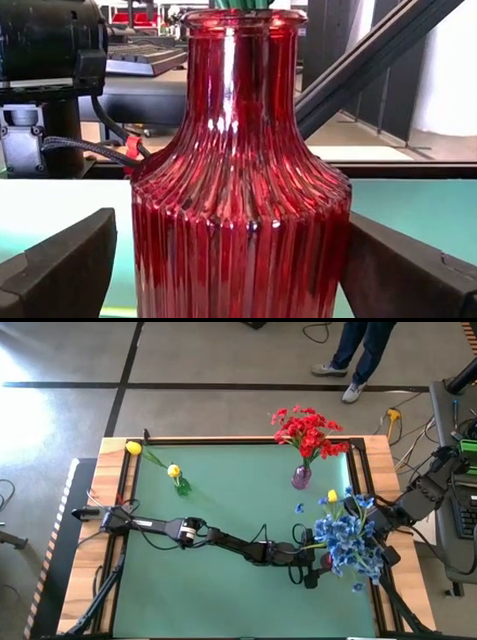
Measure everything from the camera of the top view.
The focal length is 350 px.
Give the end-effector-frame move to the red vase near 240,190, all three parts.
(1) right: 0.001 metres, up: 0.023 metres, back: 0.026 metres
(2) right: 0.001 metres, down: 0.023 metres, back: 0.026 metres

1

